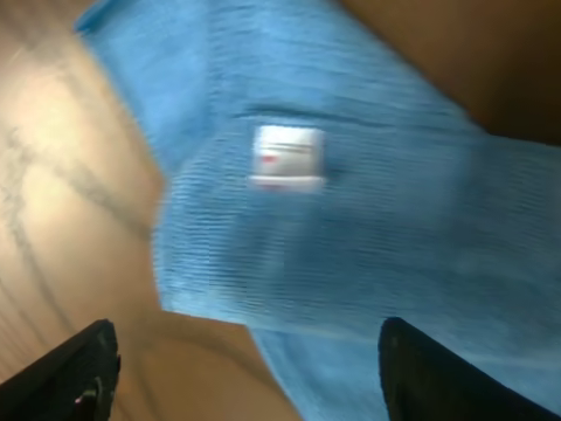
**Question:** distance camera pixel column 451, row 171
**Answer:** 143 mm

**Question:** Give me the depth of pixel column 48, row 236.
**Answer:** 155 mm

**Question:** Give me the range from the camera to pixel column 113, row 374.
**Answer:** 91 mm

